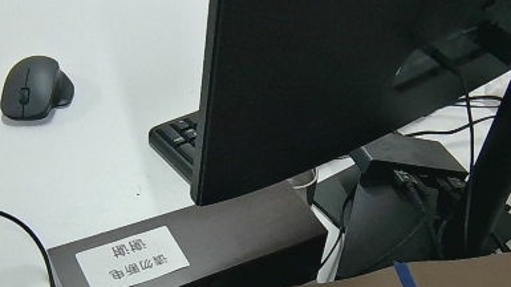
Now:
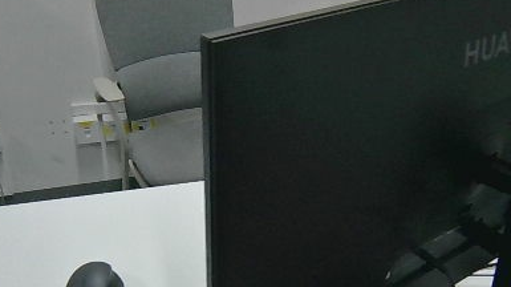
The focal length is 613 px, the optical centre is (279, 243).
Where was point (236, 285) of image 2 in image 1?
[244, 45]
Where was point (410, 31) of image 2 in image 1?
out of view
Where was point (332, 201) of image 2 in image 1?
out of view
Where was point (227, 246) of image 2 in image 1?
out of view
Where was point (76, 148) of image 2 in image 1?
out of view
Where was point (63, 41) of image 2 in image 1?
out of view
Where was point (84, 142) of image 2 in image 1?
out of view
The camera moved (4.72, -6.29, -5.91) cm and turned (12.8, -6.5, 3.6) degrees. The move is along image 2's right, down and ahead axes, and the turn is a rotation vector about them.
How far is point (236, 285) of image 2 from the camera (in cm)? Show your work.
In image 1: (244, 45)
Lens distortion: small
With the camera's turn undone = (244, 45) rotated by (-12.8, 6.5, -3.6) degrees = (306, 189)
Shift in y = 189 − 285 = -96 px
Pixels from centre = 189 − 243 = -54 px
Depth = (focal length × move down − pixels from centre × move ahead) ÷ shift = (613 × (-6.29) − (-54) × (-5.91)) ÷ (-96) = (-3855.77 − 319.14) ÷ (-96) = -4174.91 ÷ (-96) = 43.5 cm
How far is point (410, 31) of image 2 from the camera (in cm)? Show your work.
In image 1: out of view, so can't triangulate
Depth ≈ 40.5 cm
